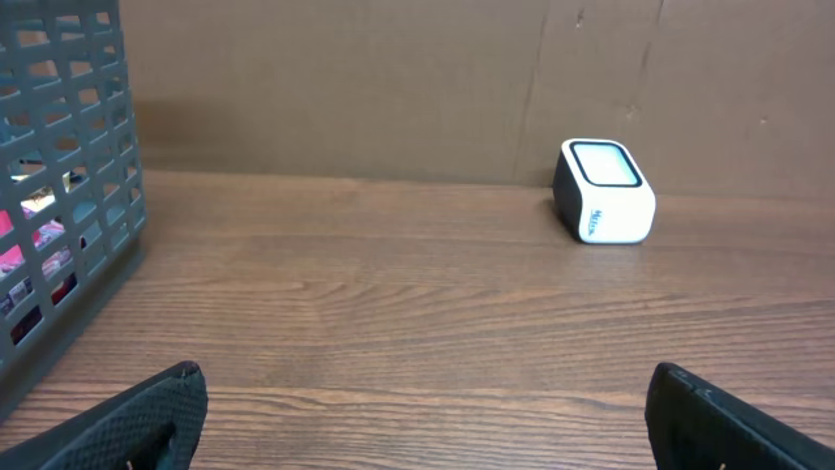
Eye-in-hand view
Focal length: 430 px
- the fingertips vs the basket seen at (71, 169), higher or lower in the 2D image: lower
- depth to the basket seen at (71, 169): 0.28 m
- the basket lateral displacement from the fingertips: left: 0.24 m
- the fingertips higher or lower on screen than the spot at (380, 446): higher
